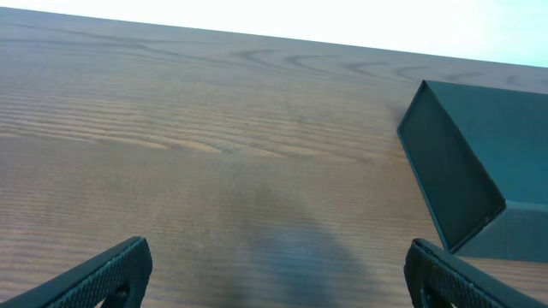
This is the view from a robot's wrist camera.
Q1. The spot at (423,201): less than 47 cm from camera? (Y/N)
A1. Y

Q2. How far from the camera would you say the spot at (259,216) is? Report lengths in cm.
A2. 26.5

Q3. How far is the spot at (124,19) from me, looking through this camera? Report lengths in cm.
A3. 55.2

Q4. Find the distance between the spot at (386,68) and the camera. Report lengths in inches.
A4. 20.8

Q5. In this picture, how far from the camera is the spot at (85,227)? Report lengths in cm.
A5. 23.7

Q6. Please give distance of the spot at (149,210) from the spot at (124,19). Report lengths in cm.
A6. 47.6

